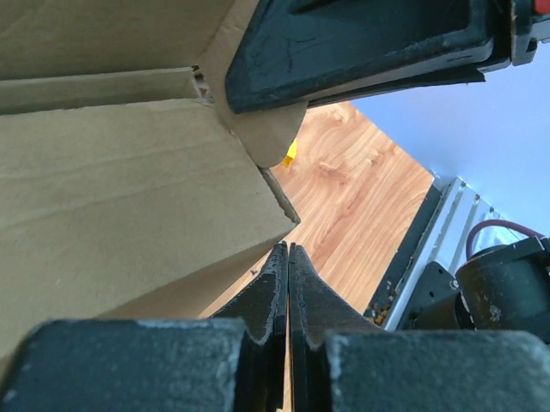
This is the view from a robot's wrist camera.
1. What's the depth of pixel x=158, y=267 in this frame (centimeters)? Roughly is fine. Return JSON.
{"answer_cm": 10}
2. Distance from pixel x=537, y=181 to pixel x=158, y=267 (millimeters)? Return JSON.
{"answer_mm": 586}
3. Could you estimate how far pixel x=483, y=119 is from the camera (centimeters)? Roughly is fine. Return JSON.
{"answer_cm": 51}
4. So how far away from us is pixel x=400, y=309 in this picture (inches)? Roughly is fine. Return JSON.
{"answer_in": 15}
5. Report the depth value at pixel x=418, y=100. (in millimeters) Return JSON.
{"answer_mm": 546}
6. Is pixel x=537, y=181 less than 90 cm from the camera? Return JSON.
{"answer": true}
